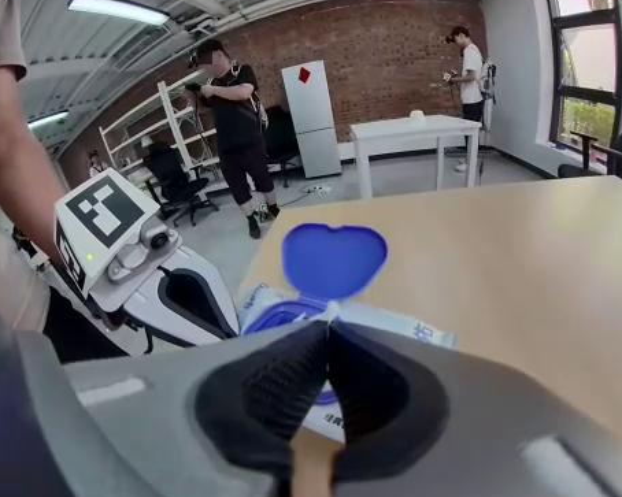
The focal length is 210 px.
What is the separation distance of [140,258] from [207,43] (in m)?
1.82

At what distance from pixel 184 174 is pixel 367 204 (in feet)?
10.57

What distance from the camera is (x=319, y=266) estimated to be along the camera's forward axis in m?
0.20

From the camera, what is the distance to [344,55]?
217.3 cm

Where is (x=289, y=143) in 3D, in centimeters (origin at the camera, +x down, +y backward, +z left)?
(-155.7, -281.3, 33.9)

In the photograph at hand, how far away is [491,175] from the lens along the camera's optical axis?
185.6 cm

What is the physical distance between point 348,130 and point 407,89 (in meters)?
1.14

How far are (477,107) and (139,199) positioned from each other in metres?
3.00

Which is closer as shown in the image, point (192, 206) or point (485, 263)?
point (485, 263)

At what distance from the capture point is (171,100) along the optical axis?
274.7 centimetres

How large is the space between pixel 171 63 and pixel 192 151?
1.68 metres

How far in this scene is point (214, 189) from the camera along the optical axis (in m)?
3.38

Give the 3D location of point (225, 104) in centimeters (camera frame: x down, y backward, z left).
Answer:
(-106.4, -128.9, 67.7)

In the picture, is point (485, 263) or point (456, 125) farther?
point (456, 125)

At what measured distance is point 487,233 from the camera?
233 millimetres

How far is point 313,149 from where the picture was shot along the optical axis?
2607 millimetres

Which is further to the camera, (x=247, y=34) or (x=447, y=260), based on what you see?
(x=247, y=34)

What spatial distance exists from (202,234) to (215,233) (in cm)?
21.1

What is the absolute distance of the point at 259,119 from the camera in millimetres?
1482

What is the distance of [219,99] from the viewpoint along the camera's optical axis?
125.2 cm

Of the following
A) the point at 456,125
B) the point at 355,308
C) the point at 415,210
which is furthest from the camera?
the point at 456,125

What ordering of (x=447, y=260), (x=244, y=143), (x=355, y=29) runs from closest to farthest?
(x=447, y=260) → (x=244, y=143) → (x=355, y=29)

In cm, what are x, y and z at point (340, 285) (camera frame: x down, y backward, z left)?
(3.4, -18.5, -2.6)
